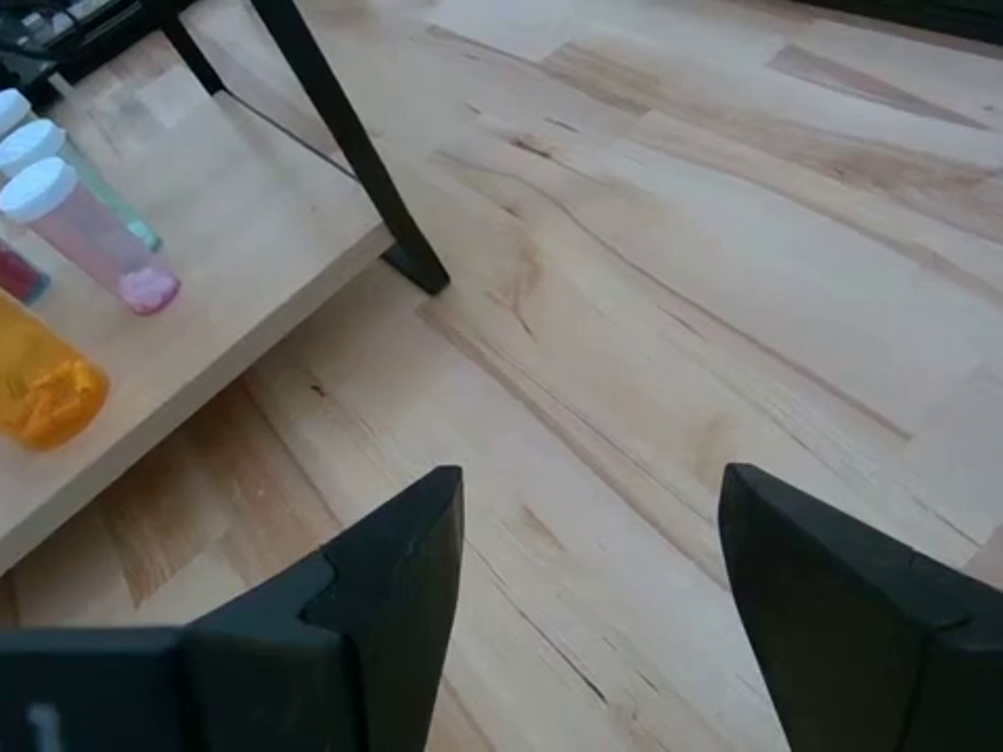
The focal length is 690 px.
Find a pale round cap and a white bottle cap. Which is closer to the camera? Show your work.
Pale round cap: at (5, 105), depth: about 29.4 cm
White bottle cap: at (36, 189), depth: about 23.6 cm
Comparison: 23.6 < 29.4
Closer to the camera: white bottle cap
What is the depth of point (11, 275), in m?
0.310
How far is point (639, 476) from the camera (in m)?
0.220
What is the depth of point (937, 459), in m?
0.195
